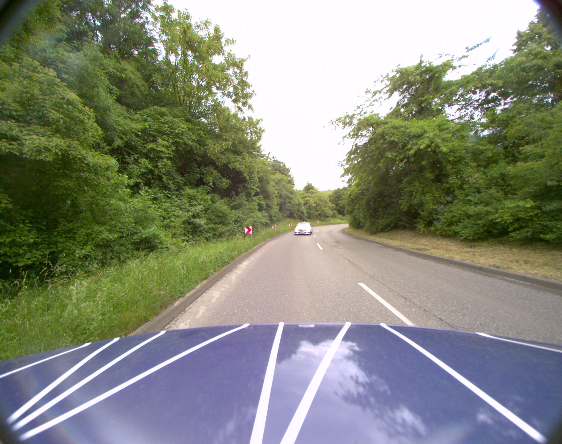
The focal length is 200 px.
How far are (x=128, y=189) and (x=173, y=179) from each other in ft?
17.7

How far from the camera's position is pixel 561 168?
482cm

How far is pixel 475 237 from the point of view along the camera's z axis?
7.95 metres

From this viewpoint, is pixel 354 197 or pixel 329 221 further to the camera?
pixel 329 221

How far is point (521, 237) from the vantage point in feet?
20.6

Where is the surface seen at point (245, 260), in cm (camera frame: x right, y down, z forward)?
(-158, 158, 861)

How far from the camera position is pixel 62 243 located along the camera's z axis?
4.01m

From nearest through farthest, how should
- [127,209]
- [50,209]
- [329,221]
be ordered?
[50,209] < [127,209] < [329,221]

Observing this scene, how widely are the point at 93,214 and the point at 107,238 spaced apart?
811mm

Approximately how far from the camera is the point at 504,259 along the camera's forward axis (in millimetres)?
6497

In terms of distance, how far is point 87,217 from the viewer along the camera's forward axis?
4352 millimetres

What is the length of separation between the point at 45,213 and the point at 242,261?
553 cm

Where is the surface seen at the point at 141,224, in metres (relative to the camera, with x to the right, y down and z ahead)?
(-4.71, -0.01, 6.62)

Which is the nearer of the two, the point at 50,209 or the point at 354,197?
the point at 50,209

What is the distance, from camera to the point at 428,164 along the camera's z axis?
9.53m

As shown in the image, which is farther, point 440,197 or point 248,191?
point 248,191

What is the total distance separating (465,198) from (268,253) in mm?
9635

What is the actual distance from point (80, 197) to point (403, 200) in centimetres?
1342

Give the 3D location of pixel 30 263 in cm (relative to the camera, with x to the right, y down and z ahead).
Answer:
(-428, 66, 336)

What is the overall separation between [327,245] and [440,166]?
23.6 feet

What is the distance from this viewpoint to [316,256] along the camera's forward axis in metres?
9.12

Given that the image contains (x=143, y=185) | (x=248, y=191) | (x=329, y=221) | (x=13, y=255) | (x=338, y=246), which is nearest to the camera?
(x=13, y=255)

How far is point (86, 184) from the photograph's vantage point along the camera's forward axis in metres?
3.56
